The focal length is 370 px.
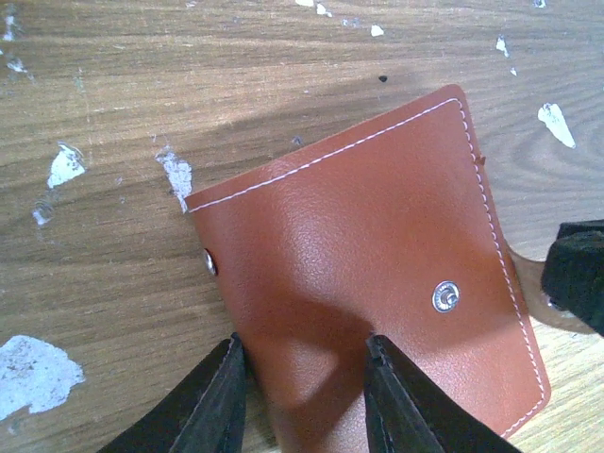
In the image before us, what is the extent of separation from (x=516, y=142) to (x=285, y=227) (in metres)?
0.10

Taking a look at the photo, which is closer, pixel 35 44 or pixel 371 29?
pixel 35 44

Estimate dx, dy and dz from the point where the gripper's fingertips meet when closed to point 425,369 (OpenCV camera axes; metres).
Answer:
(0.033, 0.004, 0.005)

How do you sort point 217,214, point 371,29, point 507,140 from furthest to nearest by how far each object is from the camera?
point 507,140, point 371,29, point 217,214

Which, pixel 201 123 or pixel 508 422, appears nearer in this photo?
pixel 201 123

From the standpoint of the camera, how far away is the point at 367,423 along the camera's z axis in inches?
3.49

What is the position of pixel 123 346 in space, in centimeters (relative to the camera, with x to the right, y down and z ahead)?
(-4.2, 2.8, 8.8)

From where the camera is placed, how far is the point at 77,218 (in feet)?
0.27

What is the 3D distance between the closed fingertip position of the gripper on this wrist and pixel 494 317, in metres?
0.06

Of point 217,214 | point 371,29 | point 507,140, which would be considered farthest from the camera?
point 507,140

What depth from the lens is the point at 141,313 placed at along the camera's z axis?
0.09m

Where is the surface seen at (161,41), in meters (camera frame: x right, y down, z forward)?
(-0.033, -0.045, 0.088)

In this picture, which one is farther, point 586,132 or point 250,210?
point 586,132

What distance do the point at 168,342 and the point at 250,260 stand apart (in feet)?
0.11

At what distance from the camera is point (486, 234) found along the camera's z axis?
0.10 metres

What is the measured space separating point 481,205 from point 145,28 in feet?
0.32

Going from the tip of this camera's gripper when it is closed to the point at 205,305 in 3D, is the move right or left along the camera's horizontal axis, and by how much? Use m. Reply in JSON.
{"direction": "left", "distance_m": 0.025}

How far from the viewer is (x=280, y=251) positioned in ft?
0.27

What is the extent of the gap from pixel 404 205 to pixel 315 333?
0.125 ft

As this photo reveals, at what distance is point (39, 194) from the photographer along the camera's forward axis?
80mm

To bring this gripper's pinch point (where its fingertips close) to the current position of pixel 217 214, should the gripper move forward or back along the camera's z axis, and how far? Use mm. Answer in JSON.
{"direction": "back", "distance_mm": 17}

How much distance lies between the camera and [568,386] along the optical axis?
146mm

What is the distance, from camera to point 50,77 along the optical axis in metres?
0.08

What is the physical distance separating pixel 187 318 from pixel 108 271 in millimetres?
22

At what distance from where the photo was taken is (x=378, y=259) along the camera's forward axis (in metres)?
0.09

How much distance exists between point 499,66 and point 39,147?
0.455ft

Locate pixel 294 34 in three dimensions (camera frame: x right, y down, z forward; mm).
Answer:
(-2, -53, 99)
